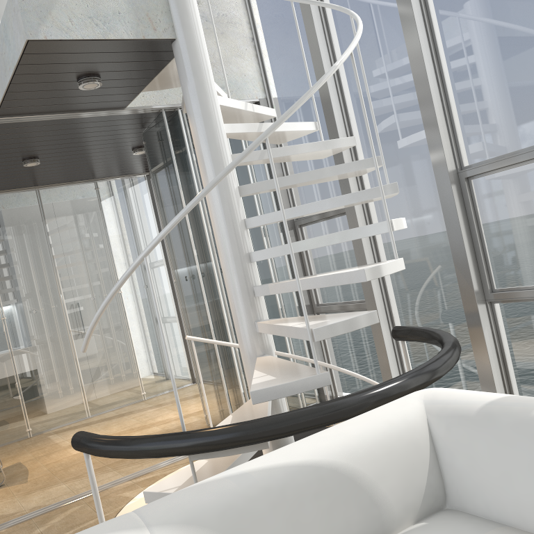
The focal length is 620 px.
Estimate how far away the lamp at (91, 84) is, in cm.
392.8
